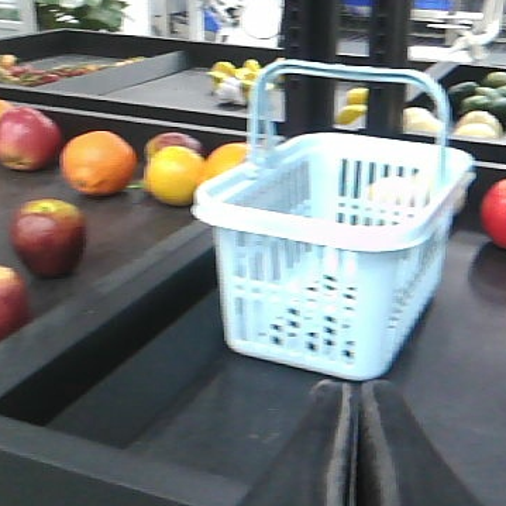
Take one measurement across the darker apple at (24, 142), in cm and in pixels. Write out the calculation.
Real span ≈ 9.6 cm
Endpoints: (12, 167), (40, 112)
Apparent span = √((40 - 12)² + (167 - 112)²) = 62 px
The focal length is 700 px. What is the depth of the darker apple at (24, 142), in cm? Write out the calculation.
Depth = focal length × real span / apparent span = 700 × 9.6 / 62 = 108.4 cm
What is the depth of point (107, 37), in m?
2.060
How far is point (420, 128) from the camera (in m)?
1.155
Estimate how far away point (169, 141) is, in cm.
104.8
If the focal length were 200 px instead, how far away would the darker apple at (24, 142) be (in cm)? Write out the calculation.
Depth = focal length × real span / apparent span = 200 × 9.6 / 62 = 31.0 cm
